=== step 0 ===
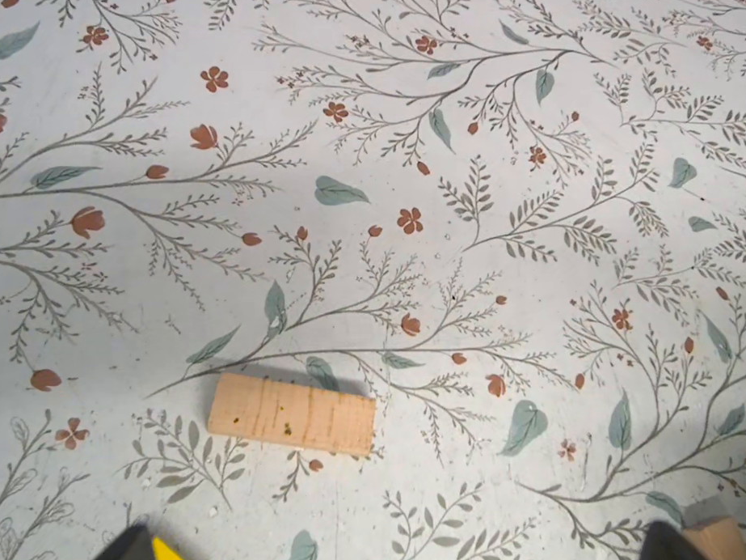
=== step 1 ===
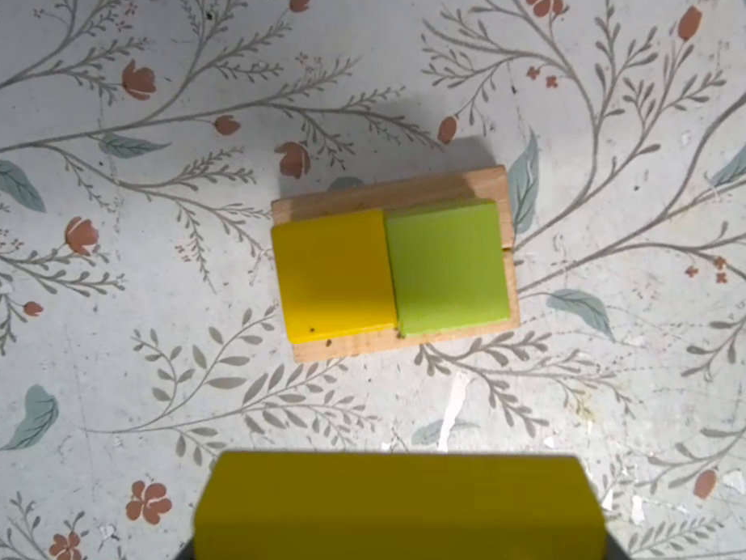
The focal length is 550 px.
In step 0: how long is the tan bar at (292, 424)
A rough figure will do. About 75 millimetres
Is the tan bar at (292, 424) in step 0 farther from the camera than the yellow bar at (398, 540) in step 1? Yes
